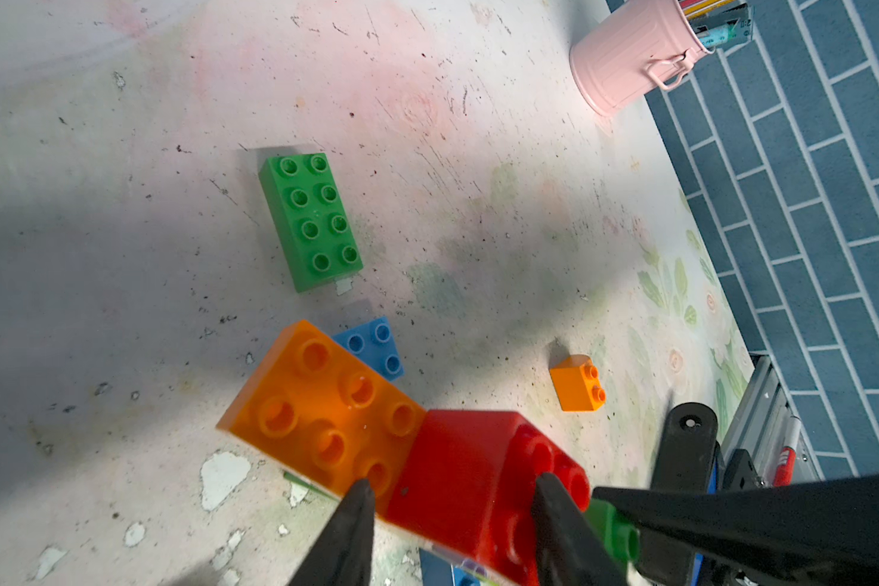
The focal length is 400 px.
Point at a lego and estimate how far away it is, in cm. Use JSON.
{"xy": [305, 202], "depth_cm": 20.3}
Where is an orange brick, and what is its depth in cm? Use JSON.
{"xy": [316, 408], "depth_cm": 10.3}
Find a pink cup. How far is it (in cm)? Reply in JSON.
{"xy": [642, 47], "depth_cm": 40.6}
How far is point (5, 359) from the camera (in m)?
0.14
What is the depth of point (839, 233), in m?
0.52
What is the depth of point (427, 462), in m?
0.11
